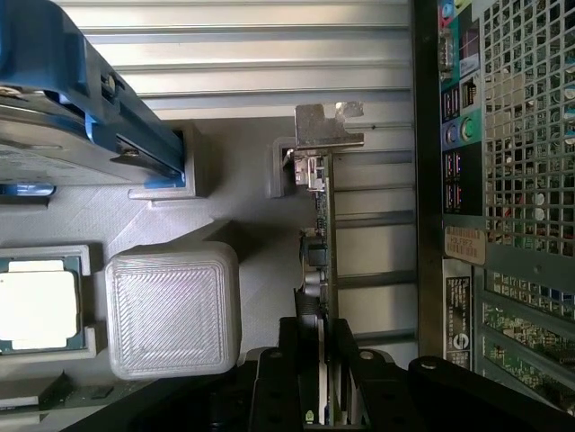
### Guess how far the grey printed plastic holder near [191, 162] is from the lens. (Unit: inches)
6.8 in

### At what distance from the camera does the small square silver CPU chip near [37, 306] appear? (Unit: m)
0.192 m

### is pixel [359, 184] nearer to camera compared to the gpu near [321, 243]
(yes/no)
No

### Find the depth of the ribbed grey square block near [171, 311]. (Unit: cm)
7.5 cm

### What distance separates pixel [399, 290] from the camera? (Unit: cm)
23.0 cm

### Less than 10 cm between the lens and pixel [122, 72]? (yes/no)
No

